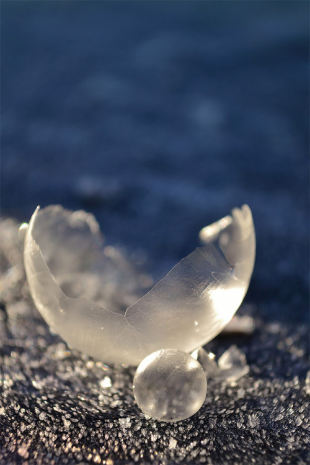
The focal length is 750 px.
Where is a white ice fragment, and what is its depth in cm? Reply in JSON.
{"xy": [154, 313], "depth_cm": 14.3}
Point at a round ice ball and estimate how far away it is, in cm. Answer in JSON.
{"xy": [169, 385], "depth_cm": 13.8}
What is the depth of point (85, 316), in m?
0.145
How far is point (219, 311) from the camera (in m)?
0.150
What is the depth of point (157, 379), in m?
0.139
